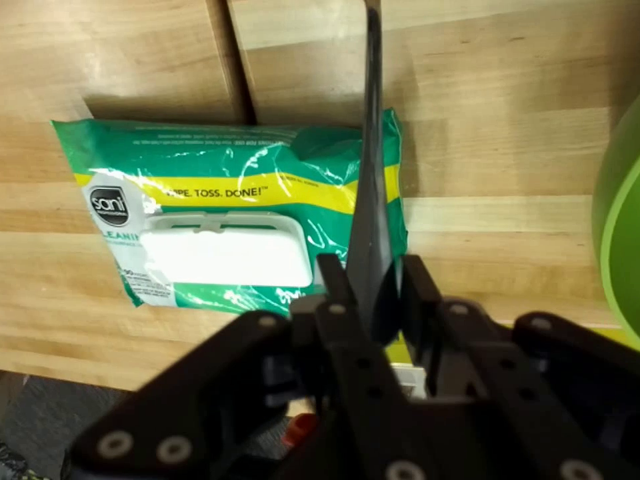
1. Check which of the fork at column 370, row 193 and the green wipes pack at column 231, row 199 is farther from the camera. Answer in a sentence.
Seen from the camera, of the fork at column 370, row 193 and the green wipes pack at column 231, row 199 the further one is the green wipes pack.
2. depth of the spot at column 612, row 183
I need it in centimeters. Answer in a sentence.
The depth of the spot at column 612, row 183 is 20.0 cm.
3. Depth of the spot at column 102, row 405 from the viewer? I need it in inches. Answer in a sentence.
The z-distance from the camera to the spot at column 102, row 405 is 115.6 in.
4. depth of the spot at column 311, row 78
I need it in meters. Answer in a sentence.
Looking through the camera, the spot at column 311, row 78 is about 0.287 m away.
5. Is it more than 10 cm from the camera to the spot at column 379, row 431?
No
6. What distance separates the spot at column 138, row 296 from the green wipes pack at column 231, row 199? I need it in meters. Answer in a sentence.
The spot at column 138, row 296 and the green wipes pack at column 231, row 199 sit about 0.150 m from each other.
